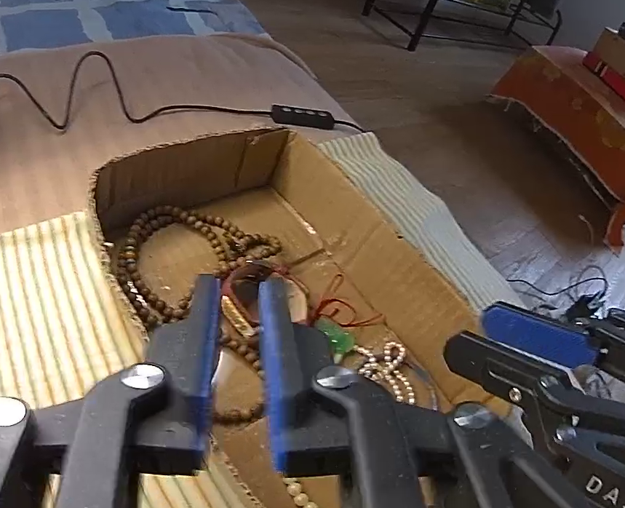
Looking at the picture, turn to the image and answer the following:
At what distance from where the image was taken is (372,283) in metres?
0.327

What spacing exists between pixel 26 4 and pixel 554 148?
5.366 feet

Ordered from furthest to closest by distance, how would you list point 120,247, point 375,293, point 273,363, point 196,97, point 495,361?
point 196,97
point 375,293
point 120,247
point 495,361
point 273,363

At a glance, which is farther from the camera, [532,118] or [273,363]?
[532,118]

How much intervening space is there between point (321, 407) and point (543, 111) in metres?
1.638

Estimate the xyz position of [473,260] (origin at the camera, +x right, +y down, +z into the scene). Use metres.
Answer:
(0.158, 0.010, 0.422)

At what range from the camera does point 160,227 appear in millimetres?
301

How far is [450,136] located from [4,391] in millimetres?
1322

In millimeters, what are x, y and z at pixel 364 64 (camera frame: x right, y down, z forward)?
(191, -631, 1421)

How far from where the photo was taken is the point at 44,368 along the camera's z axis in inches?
8.62

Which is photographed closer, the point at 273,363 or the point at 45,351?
the point at 273,363

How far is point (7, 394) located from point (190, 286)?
0.136m

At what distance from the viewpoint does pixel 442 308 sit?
292mm

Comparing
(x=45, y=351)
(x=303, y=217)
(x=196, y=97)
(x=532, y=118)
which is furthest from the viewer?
(x=532, y=118)

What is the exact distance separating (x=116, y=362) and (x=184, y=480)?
3.14 inches

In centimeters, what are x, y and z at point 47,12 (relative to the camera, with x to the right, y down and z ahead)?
(-36.1, -32.6, 47.4)

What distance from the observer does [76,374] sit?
0.226 meters

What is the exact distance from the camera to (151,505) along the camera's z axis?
0.200m

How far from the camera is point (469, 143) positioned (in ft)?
4.306

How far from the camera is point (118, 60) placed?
0.429 m

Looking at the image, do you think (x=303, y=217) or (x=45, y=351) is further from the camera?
(x=303, y=217)

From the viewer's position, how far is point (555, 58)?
136.3 cm

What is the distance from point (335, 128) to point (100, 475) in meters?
0.459
